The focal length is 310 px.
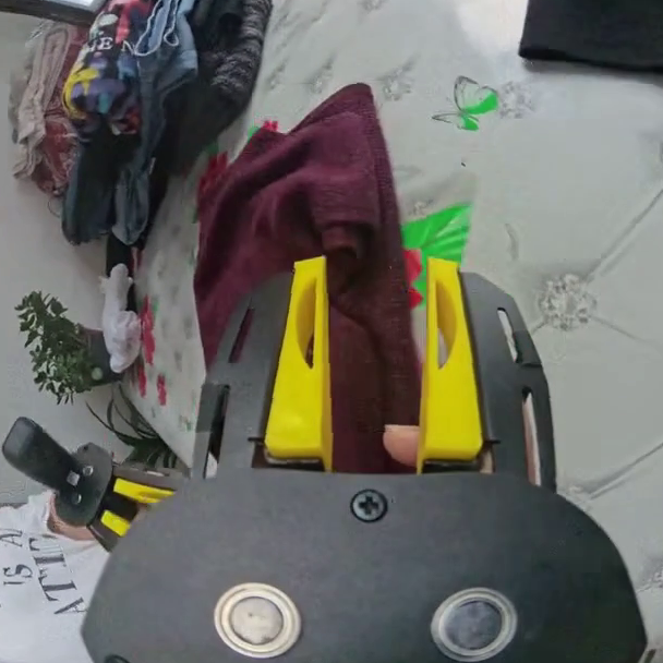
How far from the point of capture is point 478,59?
0.188 meters

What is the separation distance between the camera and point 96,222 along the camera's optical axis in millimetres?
762

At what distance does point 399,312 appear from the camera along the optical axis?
0.269 metres

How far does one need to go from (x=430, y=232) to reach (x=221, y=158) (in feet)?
1.599

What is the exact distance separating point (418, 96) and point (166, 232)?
30.38 inches

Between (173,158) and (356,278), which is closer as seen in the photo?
(356,278)

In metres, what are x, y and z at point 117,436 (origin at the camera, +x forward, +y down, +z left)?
(1.482, 0.635, 1.185)

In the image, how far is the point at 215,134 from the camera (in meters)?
0.526

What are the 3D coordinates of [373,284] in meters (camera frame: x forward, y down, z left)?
(0.282, -0.043, -0.039)

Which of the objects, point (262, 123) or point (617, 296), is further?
point (262, 123)

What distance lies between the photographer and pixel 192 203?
632mm

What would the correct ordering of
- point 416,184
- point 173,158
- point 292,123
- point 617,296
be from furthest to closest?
point 173,158
point 292,123
point 416,184
point 617,296

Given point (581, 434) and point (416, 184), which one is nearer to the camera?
point (581, 434)

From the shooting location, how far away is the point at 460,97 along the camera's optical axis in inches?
8.21

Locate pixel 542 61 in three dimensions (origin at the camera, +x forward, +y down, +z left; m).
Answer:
(0.150, -0.213, -0.175)

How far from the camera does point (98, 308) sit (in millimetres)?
1473

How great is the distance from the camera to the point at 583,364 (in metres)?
0.172

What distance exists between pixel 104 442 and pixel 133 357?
2.665 ft

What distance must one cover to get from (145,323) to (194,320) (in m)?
0.483

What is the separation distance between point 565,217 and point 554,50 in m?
0.141

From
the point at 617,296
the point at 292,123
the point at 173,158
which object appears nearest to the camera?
the point at 617,296

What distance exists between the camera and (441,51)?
0.692ft

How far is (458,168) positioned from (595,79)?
0.143 m
